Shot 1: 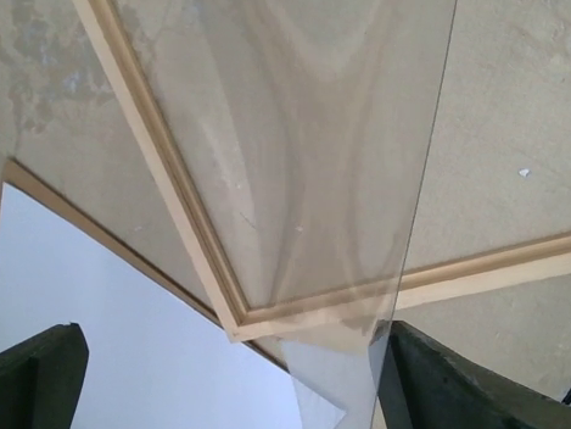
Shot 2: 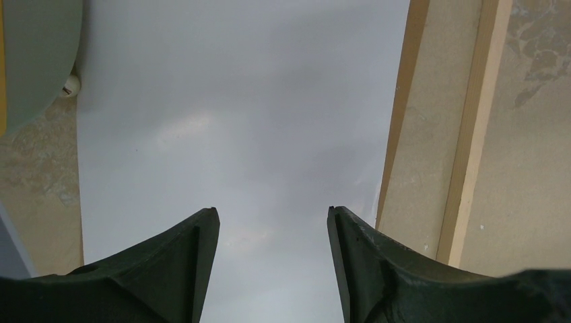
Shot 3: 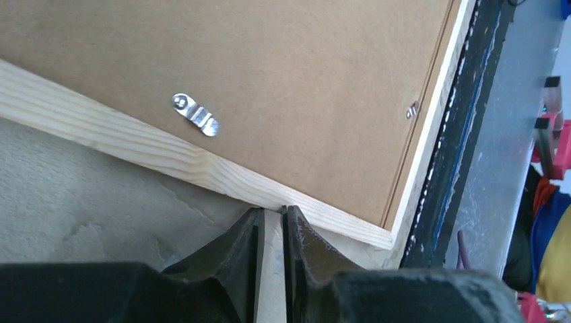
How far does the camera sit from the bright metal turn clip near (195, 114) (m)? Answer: The camera depth at the bright metal turn clip near (195, 114) is 0.125 m.
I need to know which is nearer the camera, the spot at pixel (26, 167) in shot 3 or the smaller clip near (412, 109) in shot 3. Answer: From the camera's viewpoint, the closer of the spot at pixel (26, 167) in shot 3 and the smaller clip near (412, 109) in shot 3 is the spot at pixel (26, 167) in shot 3.
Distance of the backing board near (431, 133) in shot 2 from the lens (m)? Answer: The distance from the camera to the backing board near (431, 133) in shot 2 is 0.305 m.
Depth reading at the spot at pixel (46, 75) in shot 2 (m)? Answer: From the look of it, the spot at pixel (46, 75) in shot 2 is 0.200 m from the camera.
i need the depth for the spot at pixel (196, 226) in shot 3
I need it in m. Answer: Seen from the camera, the spot at pixel (196, 226) in shot 3 lies at a depth of 0.137 m.
